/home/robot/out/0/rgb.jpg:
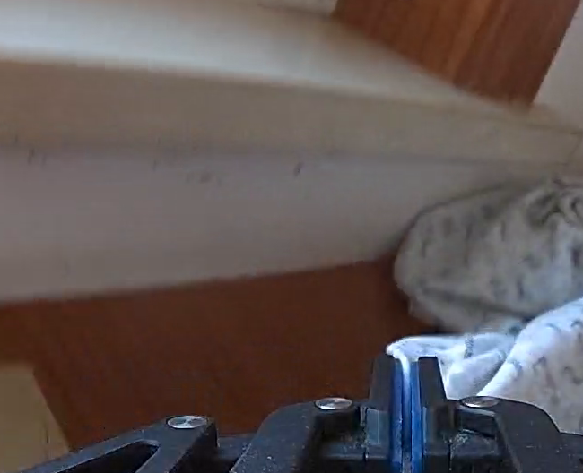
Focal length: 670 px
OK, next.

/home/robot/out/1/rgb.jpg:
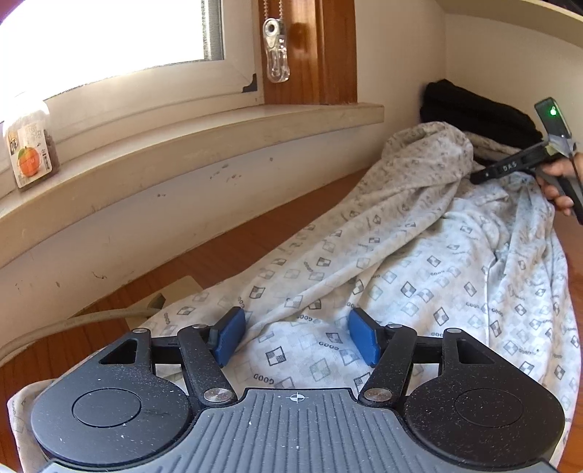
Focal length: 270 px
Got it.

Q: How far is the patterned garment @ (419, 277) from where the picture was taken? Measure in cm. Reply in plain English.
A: About 17.0 cm from the camera.
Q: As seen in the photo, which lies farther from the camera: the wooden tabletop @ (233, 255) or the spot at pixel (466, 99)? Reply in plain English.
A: The spot at pixel (466, 99) is more distant.
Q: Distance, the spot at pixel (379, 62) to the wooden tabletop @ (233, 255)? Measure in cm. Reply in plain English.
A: Approximately 39.6 cm.
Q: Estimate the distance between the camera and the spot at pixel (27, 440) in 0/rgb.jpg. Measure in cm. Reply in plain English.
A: I'd say 20.3 cm.
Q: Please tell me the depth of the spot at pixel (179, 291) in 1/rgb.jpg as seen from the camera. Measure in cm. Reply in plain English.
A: 19.9 cm, roughly.
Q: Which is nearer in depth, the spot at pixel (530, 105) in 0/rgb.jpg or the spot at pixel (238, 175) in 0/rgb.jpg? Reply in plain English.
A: Going with the spot at pixel (238, 175) in 0/rgb.jpg.
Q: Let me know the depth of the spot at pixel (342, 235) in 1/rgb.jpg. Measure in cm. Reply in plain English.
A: The spot at pixel (342, 235) in 1/rgb.jpg sits about 20.5 cm away.
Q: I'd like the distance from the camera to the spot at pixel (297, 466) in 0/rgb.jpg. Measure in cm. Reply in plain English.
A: Its depth is about 8.5 cm.
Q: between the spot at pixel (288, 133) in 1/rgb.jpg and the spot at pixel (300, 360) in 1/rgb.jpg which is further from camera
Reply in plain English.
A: I'd go with the spot at pixel (288, 133) in 1/rgb.jpg.
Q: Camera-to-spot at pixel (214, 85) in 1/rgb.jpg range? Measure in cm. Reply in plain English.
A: The depth is 29.1 cm.
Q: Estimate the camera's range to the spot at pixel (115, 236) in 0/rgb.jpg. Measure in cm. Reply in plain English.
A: I'd estimate 27.1 cm.
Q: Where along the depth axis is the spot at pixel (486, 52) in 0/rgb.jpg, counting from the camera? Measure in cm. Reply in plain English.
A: I'd say 33.6 cm.
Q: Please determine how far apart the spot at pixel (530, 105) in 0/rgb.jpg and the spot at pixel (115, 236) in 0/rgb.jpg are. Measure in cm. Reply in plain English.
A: roughly 25.6 cm
